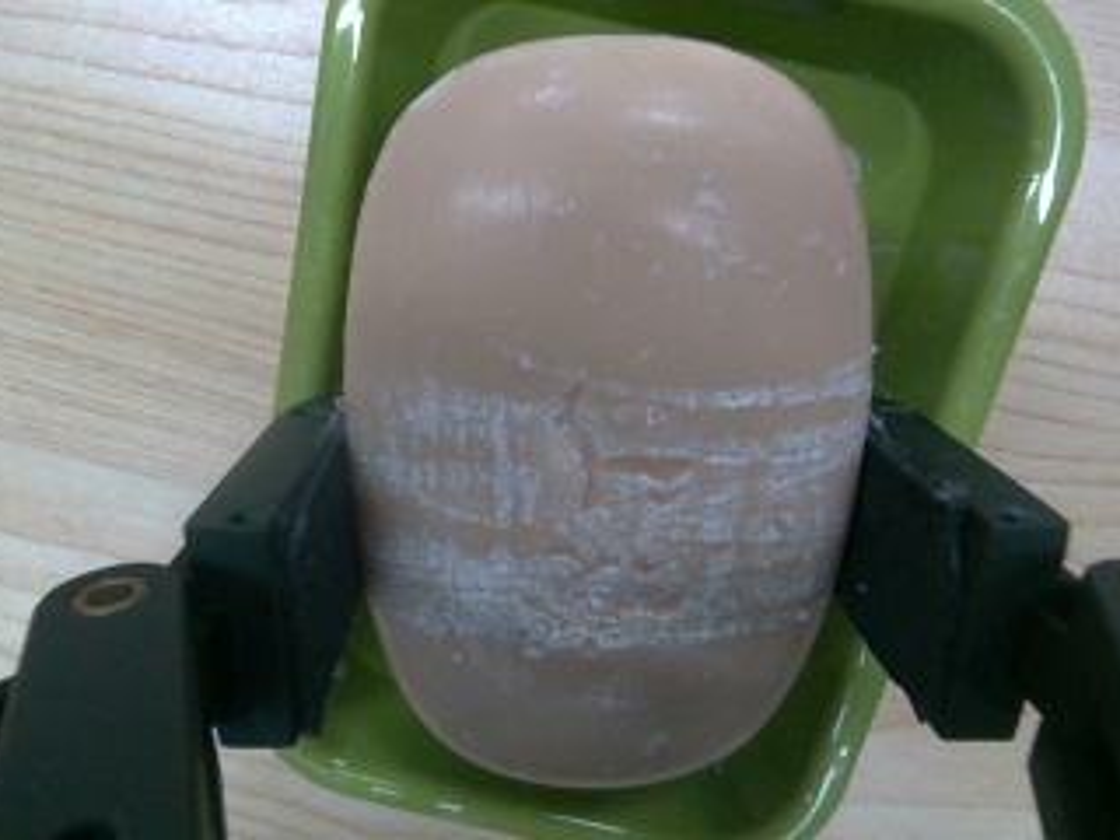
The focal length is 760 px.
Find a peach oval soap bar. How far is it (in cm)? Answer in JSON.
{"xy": [607, 330], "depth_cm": 6.6}
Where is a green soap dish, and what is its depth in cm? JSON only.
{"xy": [943, 78], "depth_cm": 9.6}
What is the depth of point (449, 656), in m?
0.078
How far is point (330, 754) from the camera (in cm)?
11.4
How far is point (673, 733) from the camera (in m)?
0.079
